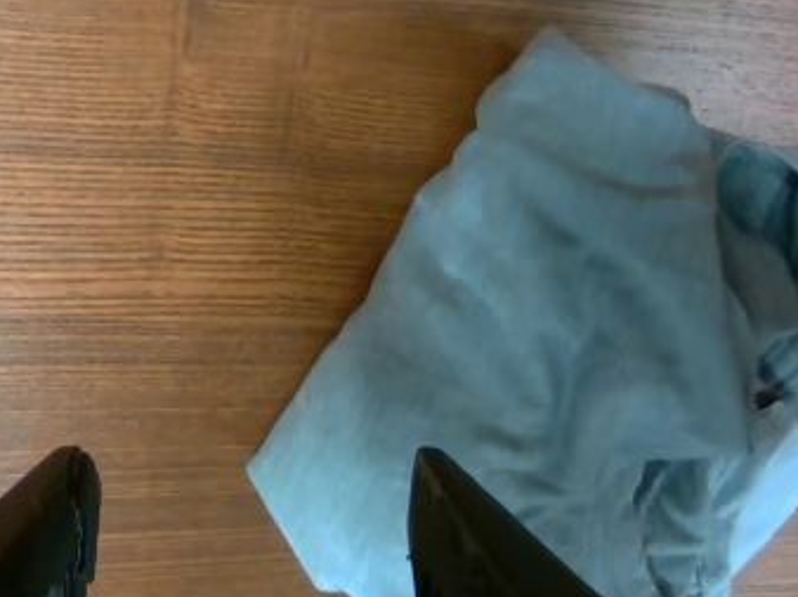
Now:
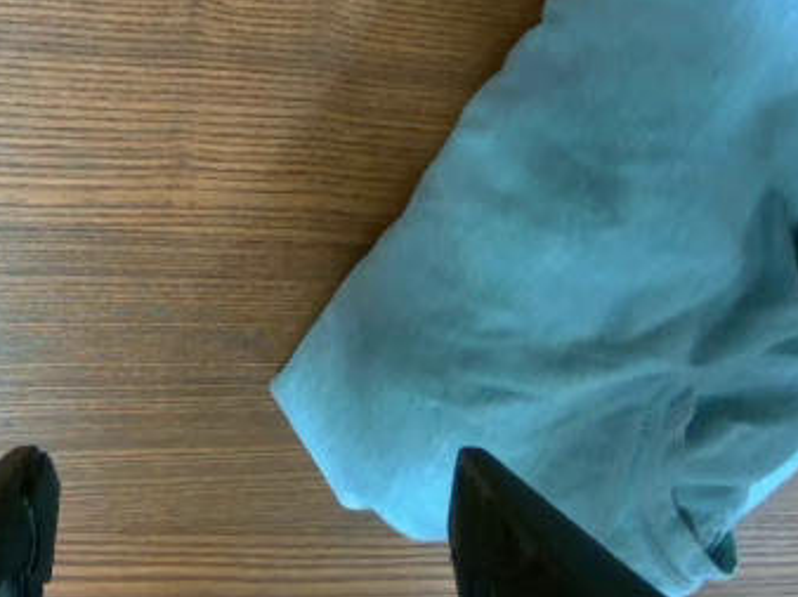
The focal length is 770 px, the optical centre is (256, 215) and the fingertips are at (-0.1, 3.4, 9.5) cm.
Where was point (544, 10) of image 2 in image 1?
[476, 113]
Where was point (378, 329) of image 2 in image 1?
[344, 410]
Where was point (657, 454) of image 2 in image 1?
[619, 524]
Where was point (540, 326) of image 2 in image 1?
[489, 406]
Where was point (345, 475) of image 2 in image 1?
[316, 555]
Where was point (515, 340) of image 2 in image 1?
[469, 420]
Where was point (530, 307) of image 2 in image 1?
[479, 388]
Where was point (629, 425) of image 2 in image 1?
[585, 502]
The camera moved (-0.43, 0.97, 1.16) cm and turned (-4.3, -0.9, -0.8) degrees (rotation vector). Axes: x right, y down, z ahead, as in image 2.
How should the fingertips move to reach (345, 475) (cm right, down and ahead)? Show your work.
Match in image 1: (316, 555)
Lens distortion: small, but the shift is too small to rely on once the turn is undone
Depth ~ 22.3 cm
Right of the camera = (x - centre x) * depth / focal length = (345 - 256) * 22.3 / 770 = 2.6 cm
Down from the camera = (y - centre y) * depth / focal length = (475 - 215) * 22.3 / 770 = 7.5 cm
From the fingertips = (right, down, depth) - fingertips = (2.6, 7.5, 22.3) - (-0.1, 3.4, 9.5) = (2.7, 4.1, 12.8) cm
Between the fingers? no
